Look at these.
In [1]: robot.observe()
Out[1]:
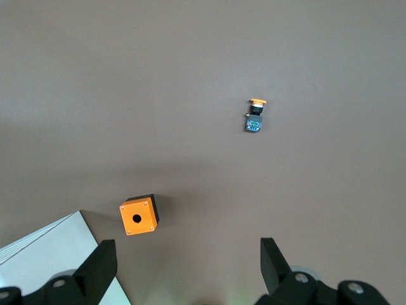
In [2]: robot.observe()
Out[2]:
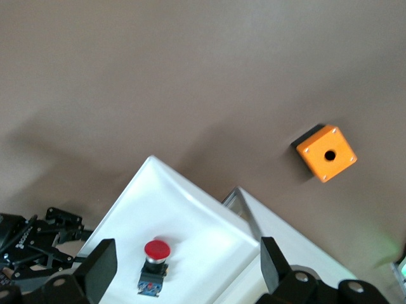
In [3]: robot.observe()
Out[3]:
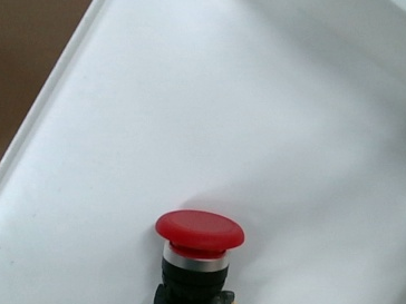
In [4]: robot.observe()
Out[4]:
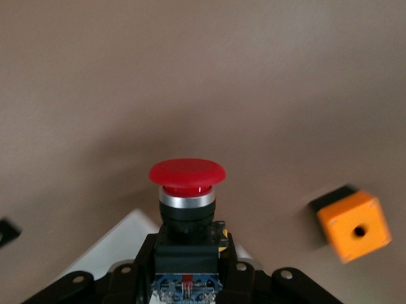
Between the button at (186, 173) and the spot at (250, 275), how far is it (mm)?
~53 mm

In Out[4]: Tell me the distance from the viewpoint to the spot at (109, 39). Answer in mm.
~341 mm

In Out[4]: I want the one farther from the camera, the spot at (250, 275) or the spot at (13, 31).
the spot at (13, 31)

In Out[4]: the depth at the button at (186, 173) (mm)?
~121 mm

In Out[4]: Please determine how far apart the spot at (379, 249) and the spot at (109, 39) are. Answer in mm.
~548 mm

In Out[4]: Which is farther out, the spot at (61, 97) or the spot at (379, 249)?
the spot at (379, 249)

